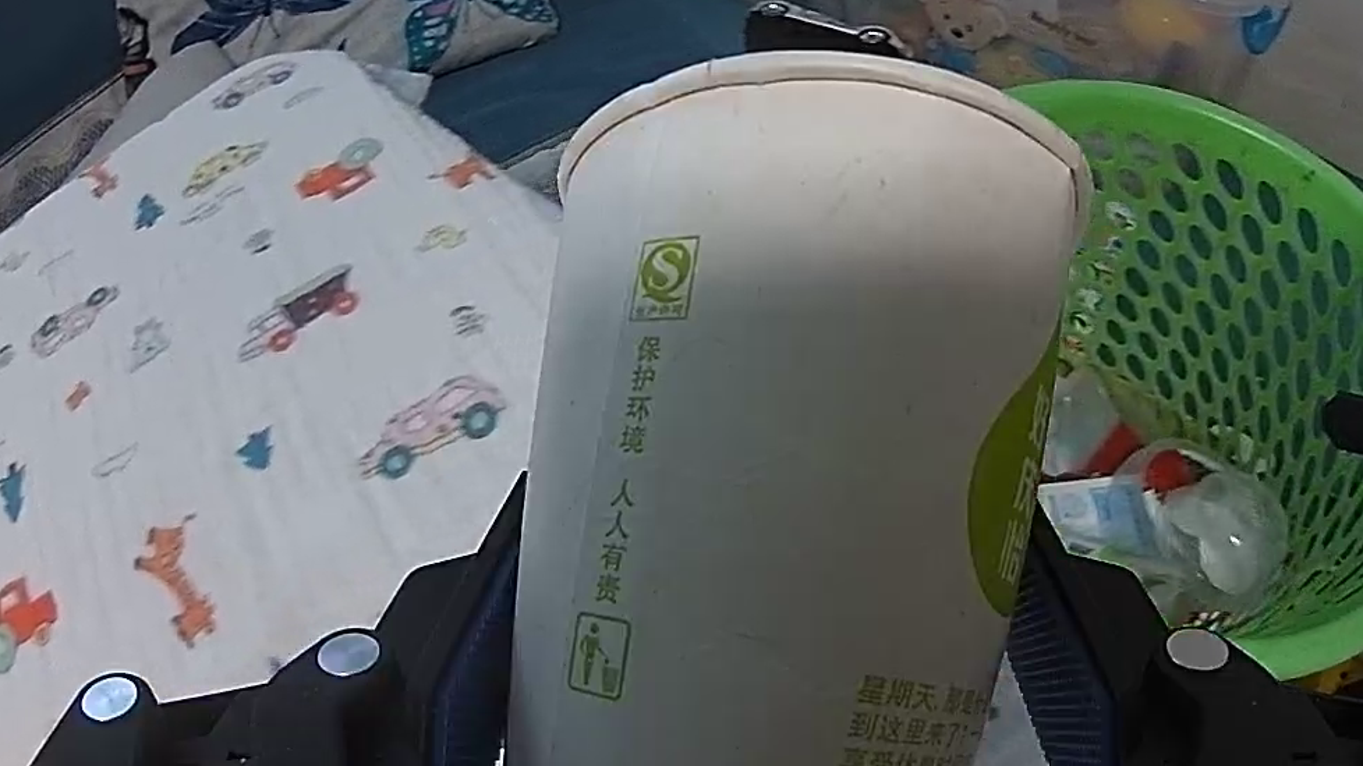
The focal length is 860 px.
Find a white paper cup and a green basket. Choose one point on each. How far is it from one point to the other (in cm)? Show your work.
White paper cup: at (809, 287), depth ≈ 8.2 cm
Green basket: at (1242, 287), depth ≈ 38.4 cm
Gap in the image plane ≈ 23.7 cm
Depth gap = 38.4 - 8.2 = 30.2 cm
Distance = √(gap in the image plane² + depth gap²) = √(23.7² + 30.2²) = 38.4 cm
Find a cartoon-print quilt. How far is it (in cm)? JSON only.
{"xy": [236, 382], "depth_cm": 27.8}
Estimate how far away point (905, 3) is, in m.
0.794
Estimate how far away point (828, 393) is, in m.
0.079
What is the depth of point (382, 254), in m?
0.323
